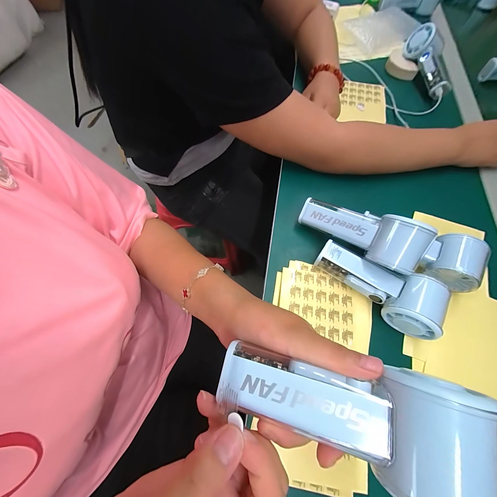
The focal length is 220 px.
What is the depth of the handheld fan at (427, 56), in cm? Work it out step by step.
Opposite edges: (416, 28), (443, 96)
Real span ≈ 15.2 cm
Span in the image = √((443 − 416)² + (96 − 28)²) = 73 px
Distance = focal length × real span / span in the image = 220 × 15.2 / 73 = 45.8 cm
